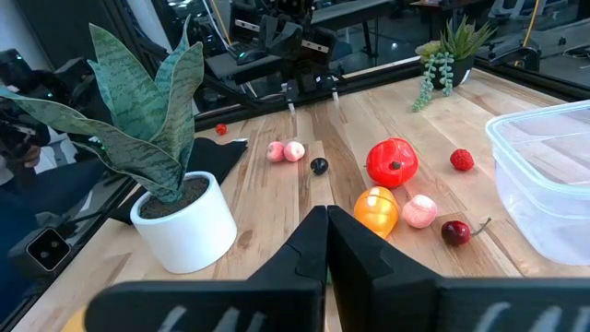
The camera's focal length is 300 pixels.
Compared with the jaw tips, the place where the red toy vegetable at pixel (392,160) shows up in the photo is higher.
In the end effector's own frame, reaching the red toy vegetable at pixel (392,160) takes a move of 9.4cm to the right, 5.9cm down and 23.1cm forward.
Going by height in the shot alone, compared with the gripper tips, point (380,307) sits lower.
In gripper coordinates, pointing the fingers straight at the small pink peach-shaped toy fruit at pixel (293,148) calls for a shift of 2.3cm to the left and 8.7cm down.
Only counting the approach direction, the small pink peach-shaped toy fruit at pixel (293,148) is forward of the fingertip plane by 36.3cm.
